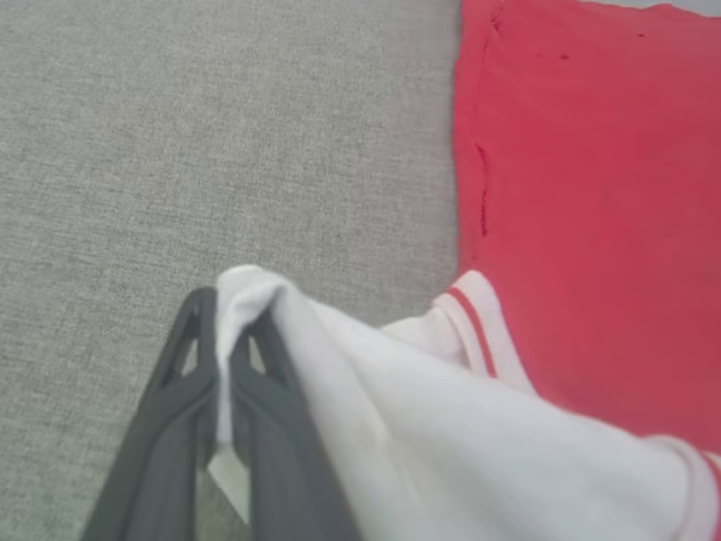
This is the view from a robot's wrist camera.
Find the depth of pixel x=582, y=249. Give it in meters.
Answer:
About 0.195 m.
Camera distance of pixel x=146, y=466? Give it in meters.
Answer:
About 0.062 m.
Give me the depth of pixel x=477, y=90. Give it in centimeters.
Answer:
About 24.7 cm.
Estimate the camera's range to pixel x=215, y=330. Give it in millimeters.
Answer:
About 87 mm.
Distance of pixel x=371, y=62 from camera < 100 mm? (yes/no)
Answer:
No.
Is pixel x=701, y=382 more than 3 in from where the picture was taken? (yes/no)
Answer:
Yes.
